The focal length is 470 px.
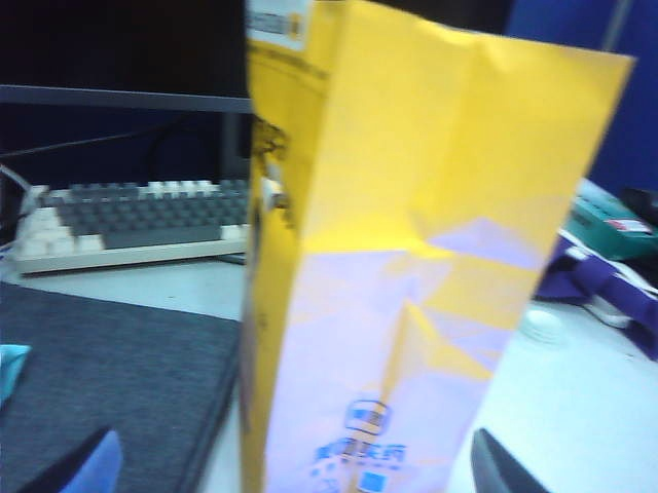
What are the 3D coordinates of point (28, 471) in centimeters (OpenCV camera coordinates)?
(-17.9, 13.0, 26.9)

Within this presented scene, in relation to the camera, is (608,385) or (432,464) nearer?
(432,464)

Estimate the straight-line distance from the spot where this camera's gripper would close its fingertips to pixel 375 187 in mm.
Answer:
88

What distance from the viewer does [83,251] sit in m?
0.480

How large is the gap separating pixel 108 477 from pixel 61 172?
2.013 ft

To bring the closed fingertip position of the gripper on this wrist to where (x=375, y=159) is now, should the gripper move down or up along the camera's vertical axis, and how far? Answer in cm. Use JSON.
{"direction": "up", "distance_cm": 6.7}

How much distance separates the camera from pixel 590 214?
56.0 centimetres

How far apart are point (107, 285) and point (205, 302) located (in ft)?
0.342

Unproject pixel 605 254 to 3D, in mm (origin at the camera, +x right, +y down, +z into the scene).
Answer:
(313, 8, 550)

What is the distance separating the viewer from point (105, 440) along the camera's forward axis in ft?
0.290

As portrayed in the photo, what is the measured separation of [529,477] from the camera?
81 mm

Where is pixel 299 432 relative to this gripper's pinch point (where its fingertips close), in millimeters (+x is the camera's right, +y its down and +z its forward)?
(-7, 42, 107)

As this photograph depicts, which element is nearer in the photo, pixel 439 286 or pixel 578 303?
pixel 439 286

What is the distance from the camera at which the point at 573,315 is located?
1.786ft

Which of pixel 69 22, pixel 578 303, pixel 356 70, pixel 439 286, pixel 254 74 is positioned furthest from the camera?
pixel 578 303

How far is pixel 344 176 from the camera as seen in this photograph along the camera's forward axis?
0.152 meters

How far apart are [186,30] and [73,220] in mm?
237

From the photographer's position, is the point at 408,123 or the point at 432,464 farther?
the point at 432,464

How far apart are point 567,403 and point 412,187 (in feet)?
1.136

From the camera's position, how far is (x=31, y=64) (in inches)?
16.48

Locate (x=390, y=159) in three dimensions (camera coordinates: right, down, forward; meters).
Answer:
(0.017, -0.029, 0.154)

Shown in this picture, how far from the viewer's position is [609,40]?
85.3 centimetres

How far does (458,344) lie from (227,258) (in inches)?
15.85

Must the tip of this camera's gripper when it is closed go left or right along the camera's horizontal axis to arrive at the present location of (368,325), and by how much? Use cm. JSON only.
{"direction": "right", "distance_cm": 2.1}

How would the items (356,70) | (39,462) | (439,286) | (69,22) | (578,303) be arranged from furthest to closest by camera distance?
(578,303) → (69,22) → (39,462) → (439,286) → (356,70)

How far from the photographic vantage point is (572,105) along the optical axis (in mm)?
152

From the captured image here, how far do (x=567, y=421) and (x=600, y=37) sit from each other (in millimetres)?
756
